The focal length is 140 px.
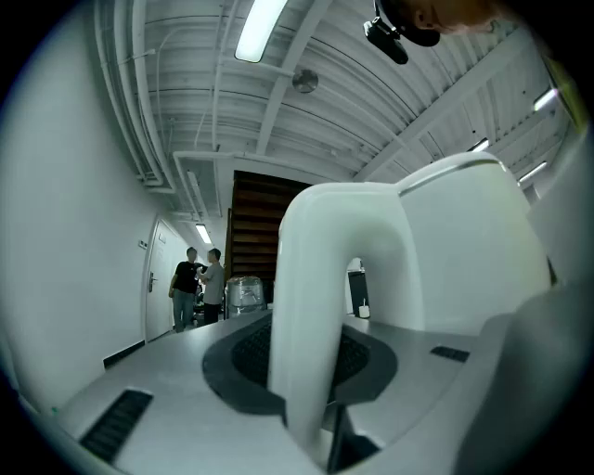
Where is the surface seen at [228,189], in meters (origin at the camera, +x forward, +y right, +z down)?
(2.039, -1.090, -0.786)

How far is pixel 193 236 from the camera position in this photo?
350.6 centimetres

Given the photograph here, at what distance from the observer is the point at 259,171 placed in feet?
5.784

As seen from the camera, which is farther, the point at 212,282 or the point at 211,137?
the point at 212,282

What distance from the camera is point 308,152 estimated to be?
71.68 inches

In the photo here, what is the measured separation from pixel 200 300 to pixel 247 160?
3.635 metres

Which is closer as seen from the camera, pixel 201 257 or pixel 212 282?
pixel 212 282

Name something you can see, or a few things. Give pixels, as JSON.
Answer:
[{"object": "handle", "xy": [333, 305]}]

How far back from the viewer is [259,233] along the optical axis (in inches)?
107.18

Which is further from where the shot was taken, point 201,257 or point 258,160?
point 201,257

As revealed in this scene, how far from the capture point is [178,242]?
274.7 centimetres

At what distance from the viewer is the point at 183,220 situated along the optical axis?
2.558 meters

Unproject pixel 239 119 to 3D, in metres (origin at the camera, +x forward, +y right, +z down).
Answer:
(1.261, -0.662, -1.390)

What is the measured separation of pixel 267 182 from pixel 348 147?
132.5cm

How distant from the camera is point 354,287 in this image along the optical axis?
1833mm

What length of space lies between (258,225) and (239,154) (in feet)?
4.304

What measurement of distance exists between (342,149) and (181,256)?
13.498 ft

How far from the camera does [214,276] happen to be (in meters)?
2.041
